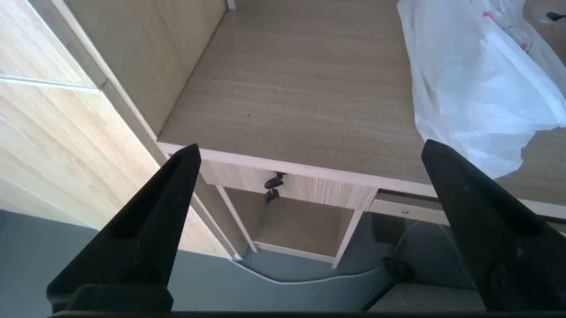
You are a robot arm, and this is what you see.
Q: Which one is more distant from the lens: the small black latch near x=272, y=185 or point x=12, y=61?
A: small black latch near x=272, y=185
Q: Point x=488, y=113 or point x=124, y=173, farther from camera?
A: point x=124, y=173
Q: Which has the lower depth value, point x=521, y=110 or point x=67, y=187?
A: point x=521, y=110
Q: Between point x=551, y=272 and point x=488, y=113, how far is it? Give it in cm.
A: 27.1
